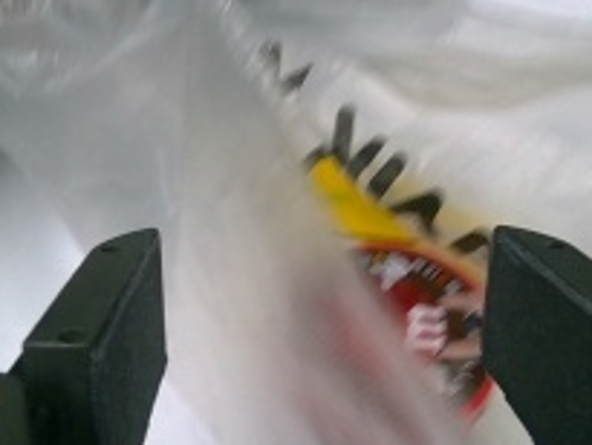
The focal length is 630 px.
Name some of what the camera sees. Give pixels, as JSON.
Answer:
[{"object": "packet", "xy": [411, 273]}]

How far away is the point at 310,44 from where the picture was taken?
0.40 metres

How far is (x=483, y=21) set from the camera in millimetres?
422

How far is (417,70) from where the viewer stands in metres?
0.38

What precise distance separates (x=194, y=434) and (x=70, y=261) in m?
0.10

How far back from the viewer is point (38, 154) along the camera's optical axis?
12.40 inches

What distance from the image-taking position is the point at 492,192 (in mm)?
319

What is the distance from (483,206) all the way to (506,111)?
7.8cm

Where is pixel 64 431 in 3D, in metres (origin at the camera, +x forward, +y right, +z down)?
(0.068, -0.026, 0.023)

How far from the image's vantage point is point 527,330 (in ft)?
0.29

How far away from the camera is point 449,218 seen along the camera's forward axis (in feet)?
1.00

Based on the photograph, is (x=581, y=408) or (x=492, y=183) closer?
(x=581, y=408)

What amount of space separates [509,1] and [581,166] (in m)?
0.16

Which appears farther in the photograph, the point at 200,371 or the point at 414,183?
the point at 414,183

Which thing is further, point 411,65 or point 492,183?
point 411,65

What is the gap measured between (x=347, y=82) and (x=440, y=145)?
0.07 metres

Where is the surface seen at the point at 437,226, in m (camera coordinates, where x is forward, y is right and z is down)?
(0.300, 0.067, 0.002)

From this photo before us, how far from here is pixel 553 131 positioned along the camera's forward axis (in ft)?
1.14
